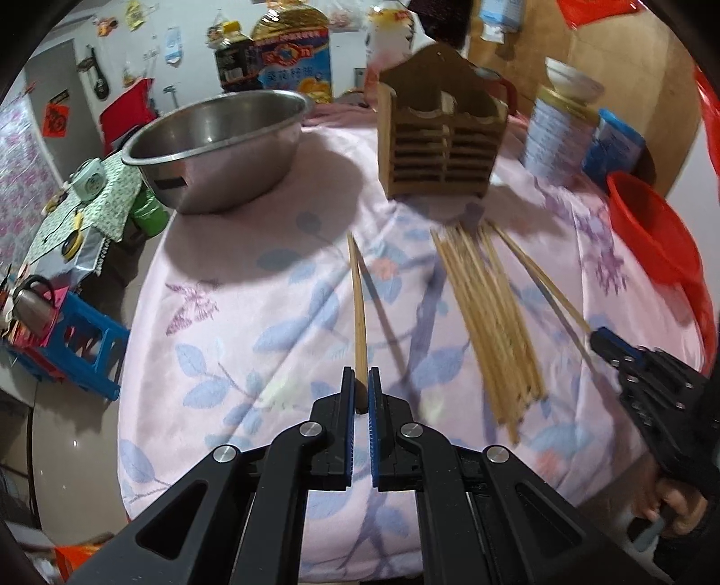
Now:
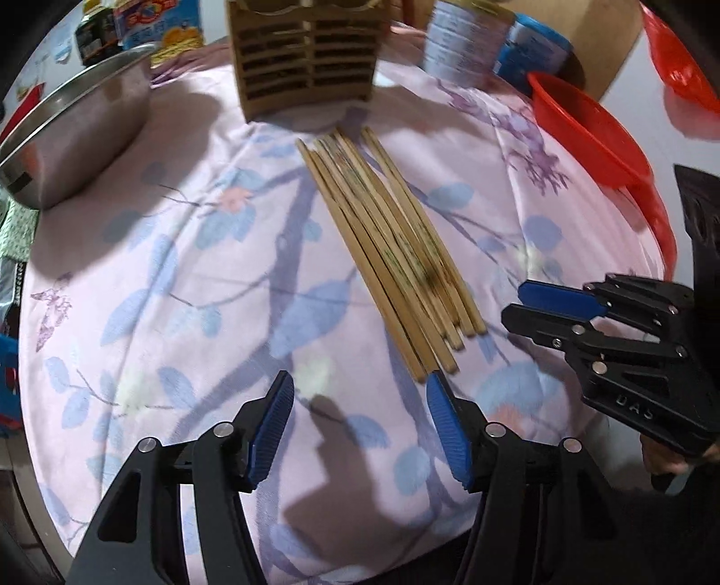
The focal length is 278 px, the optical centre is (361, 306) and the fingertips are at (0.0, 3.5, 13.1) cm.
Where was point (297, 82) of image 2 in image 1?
[433, 175]
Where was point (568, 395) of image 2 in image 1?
[596, 449]
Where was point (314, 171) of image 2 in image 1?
[445, 260]
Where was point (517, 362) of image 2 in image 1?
[563, 422]
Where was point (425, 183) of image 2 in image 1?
[520, 281]
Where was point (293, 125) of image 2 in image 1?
[427, 213]
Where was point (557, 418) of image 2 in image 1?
[584, 466]
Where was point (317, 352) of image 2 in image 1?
[437, 392]
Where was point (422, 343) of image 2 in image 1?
[505, 397]
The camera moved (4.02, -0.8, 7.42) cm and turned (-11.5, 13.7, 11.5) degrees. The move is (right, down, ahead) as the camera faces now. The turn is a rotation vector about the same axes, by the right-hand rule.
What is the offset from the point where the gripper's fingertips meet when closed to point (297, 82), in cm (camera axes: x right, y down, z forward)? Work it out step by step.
In image 1: (433, 175)
Lens distortion: too large to triangulate
Estimated depth ~ 19.5 cm
Right of the camera ~ -6.1 cm
Down from the camera ~ -21.4 cm
Offset = (right, down, depth) - fingertips = (-6.1, -21.4, 19.5) - (0.0, 3.5, 13.1) = (-6.1, -24.9, 6.4) cm
Between the fingers? no
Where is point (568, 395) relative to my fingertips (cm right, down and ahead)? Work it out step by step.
In image 1: (596, 449)
Lens distortion: too large to triangulate
Estimated depth ~ 14.4 cm
Right of the camera ~ 14.2 cm
Down from the camera ~ 6.1 cm
Offset = (right, down, depth) - fingertips = (14.2, 6.1, 14.4) - (0.0, 3.5, 13.1) = (14.2, 2.6, 1.3) cm
Between the fingers? no
